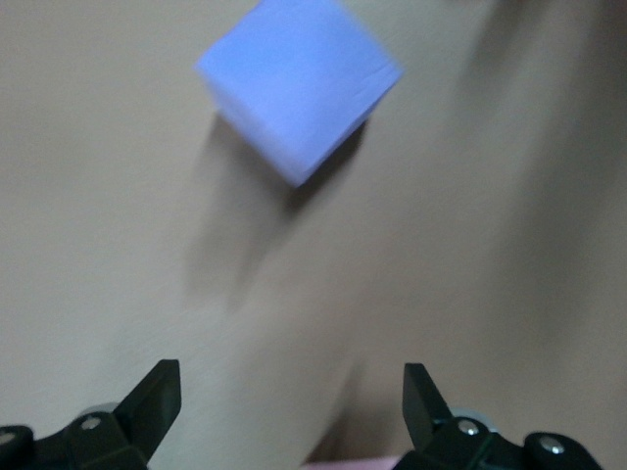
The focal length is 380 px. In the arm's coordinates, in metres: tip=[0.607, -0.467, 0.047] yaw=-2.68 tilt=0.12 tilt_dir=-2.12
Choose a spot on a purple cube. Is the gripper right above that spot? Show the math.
Purple cube: at (299, 86)
Spot straight below the gripper: (288, 345)
Gap right in the picture ≈ 0.005 m
Gap up in the picture ≈ 0.124 m
Picture right, in the arm's axes = (cos(yaw), sin(yaw)) = (cos(-2.68), sin(-2.68)) = (-0.895, -0.445)
Picture up, in the arm's axes = (-sin(yaw), cos(yaw)) = (0.445, -0.895)
Move = gap right · picture right + gap up · picture up = 0.005 · (-0.895, -0.445) + 0.124 · (0.445, -0.895) = (0.051, -0.113) m
Goal = tip + move = (0.607, -0.467) + (0.051, -0.113) = (0.658, -0.580) m
Length of the move = √(0.051² + (-0.113)²) = 0.124 m
Lined up (within 0.02 m)? 0.124 ≥ 0.02, so no
